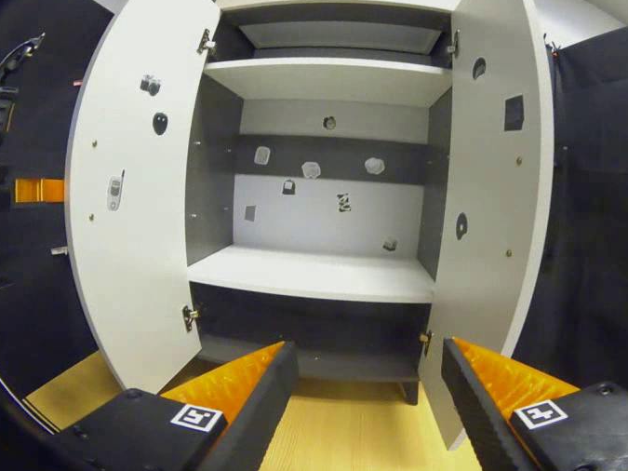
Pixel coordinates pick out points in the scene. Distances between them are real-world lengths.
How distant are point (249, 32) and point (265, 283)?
0.68 meters

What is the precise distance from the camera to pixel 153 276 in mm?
462

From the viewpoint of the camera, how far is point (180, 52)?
1.236ft

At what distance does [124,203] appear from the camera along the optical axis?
15.10 inches

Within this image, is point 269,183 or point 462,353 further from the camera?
point 269,183

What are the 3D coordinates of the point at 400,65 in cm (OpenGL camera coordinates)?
(14.2, 34.2, -43.1)

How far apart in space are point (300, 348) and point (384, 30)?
854mm

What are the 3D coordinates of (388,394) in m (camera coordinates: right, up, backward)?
(0.150, -0.420, -0.581)

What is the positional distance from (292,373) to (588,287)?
102.9 centimetres

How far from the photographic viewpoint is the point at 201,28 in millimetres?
396

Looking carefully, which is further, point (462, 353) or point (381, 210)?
point (381, 210)

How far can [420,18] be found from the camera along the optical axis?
42.7 cm

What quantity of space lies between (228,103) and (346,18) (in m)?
0.35

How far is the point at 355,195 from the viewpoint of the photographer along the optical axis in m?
0.73

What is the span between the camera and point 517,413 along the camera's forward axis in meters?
0.06

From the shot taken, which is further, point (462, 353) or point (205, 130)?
point (205, 130)

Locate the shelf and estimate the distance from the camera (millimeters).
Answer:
(314, 275), 605 millimeters

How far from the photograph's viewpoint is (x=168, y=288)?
1.648ft
